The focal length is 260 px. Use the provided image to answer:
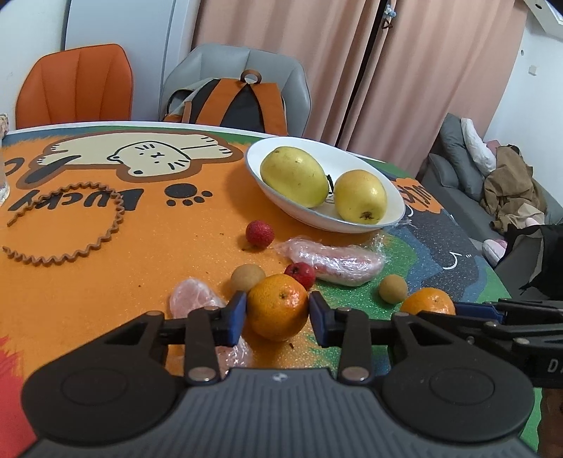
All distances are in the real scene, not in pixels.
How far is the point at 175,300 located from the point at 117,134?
0.359 m

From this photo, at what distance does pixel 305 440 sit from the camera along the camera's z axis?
3.9 centimetres

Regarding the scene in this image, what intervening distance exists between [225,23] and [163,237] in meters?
1.436

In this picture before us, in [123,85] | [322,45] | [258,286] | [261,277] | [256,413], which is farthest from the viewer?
[322,45]

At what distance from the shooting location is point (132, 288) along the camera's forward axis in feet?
0.570

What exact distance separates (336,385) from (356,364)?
0.039ft

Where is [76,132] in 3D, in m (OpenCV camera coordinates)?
(-0.371, -0.188, 0.346)

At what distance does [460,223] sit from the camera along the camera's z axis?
147.4 centimetres

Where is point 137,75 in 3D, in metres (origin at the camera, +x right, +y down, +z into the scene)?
(-0.556, -0.627, 0.782)

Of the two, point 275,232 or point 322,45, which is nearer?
point 275,232

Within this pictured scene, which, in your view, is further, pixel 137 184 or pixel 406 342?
pixel 137 184

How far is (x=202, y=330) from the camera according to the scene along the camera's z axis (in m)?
0.083

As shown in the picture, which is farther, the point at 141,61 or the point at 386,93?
the point at 386,93

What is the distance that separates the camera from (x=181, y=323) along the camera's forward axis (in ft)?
0.310

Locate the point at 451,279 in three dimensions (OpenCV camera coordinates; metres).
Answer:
(0.223, 0.058, 0.278)

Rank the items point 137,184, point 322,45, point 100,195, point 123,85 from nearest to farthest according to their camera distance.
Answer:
point 100,195 → point 137,184 → point 123,85 → point 322,45

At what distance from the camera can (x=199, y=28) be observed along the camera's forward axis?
1.033m

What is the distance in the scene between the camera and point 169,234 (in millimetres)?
226

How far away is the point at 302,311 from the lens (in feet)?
0.485

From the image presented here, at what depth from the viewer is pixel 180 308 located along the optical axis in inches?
6.28

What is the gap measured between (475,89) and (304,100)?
1.891 meters

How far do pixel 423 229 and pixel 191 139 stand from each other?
39.2cm

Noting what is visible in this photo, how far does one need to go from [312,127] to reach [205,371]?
1680mm
